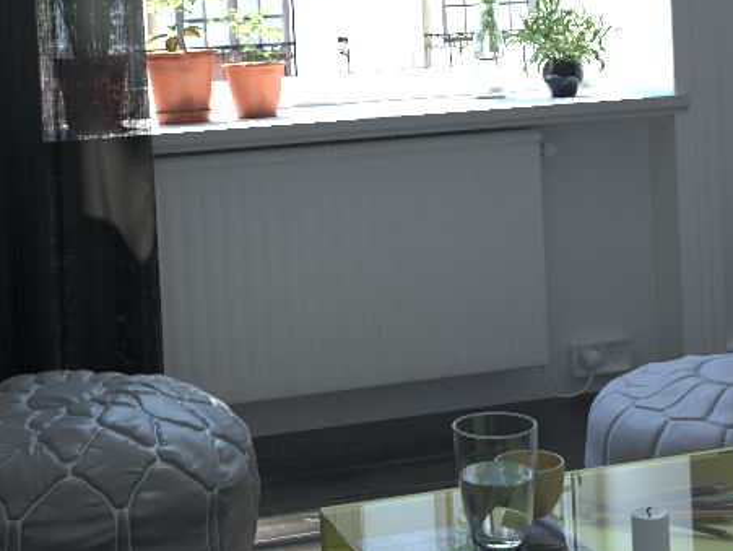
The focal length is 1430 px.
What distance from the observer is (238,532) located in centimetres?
255

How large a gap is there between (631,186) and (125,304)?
1394mm

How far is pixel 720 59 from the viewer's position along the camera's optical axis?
3.66m

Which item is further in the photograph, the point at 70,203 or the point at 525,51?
the point at 525,51

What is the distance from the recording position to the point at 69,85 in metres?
3.06

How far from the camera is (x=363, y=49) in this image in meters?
3.88

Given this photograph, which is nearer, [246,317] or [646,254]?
[246,317]

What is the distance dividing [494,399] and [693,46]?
40.4 inches

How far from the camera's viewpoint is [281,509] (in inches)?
121

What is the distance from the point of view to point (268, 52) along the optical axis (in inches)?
140

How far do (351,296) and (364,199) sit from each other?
237mm

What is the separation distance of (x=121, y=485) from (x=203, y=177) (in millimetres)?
1115

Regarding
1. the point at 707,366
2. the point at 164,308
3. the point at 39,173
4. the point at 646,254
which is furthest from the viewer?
the point at 646,254

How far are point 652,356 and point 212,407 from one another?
1.59 m

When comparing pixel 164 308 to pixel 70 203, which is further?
pixel 164 308

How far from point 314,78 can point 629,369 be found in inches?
44.2

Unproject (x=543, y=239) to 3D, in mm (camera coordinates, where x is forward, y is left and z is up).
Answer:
(3620, -442, 92)

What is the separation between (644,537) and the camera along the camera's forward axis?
1343 mm

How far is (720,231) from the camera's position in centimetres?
371

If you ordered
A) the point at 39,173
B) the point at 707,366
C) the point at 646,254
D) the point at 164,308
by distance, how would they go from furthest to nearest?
the point at 646,254, the point at 164,308, the point at 39,173, the point at 707,366

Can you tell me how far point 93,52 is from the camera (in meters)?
3.06

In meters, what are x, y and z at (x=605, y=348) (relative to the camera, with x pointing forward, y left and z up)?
(3.80, -0.62, -0.18)

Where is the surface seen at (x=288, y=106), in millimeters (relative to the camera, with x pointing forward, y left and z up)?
(3835, 210, 454)
